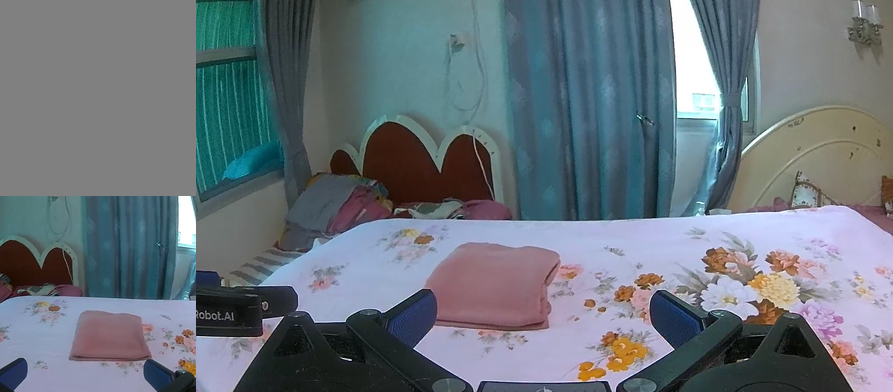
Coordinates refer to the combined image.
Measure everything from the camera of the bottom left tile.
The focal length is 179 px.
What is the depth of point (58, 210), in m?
1.484
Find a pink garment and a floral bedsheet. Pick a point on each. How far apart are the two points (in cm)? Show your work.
Pink garment: at (110, 341), depth ≈ 61.1 cm
Floral bedsheet: at (42, 347), depth ≈ 59.5 cm
Gap across the image ≈ 23.2 cm
Depth gap = 61.1 - 59.5 = 1.6 cm
Distance = √(gap across the image² + depth gap²) = √(23.2² + 1.6²) = 23.3 cm
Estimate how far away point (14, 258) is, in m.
1.719
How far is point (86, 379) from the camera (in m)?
0.471
